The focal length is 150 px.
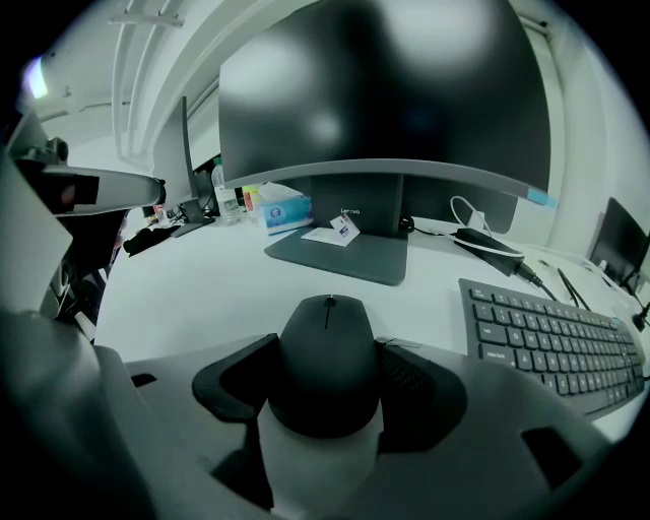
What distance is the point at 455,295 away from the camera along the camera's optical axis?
13.7 cm

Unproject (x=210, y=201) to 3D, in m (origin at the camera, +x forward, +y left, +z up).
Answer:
(0.647, 0.591, 0.302)

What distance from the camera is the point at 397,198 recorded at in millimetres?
221

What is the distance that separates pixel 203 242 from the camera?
344 millimetres

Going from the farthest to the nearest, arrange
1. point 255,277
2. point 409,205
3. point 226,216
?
point 226,216, point 409,205, point 255,277

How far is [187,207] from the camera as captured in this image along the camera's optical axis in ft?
1.76

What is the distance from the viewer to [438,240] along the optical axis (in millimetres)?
257

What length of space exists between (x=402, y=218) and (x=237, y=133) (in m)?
0.37

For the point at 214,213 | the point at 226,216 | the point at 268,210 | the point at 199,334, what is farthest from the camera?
the point at 214,213

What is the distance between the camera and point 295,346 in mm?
92

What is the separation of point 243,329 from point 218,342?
0.03 metres

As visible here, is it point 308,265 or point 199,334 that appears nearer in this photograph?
point 199,334

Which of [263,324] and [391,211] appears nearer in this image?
[263,324]

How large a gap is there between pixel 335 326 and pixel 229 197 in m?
0.49

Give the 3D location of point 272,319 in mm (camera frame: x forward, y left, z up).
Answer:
(133, 50, -54)

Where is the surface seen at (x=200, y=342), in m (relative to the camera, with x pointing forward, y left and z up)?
(0.108, 0.116, -0.076)

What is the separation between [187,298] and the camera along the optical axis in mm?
161

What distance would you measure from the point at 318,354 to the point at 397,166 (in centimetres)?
18.9

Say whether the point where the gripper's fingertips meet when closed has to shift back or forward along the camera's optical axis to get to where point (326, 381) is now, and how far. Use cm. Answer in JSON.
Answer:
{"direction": "back", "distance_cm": 3.4}

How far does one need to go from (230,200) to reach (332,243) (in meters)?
0.39

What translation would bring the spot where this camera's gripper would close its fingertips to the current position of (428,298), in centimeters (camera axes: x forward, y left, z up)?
(3.4, -11.2, 1.4)

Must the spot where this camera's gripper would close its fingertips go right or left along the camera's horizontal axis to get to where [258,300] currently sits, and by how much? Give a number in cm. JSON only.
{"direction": "left", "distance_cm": 6.7}

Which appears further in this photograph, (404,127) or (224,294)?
(224,294)

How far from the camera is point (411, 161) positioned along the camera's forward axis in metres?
0.13

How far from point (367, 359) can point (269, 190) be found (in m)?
0.40

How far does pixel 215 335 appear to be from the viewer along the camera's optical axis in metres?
0.12

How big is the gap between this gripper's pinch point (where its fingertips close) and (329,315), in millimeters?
16
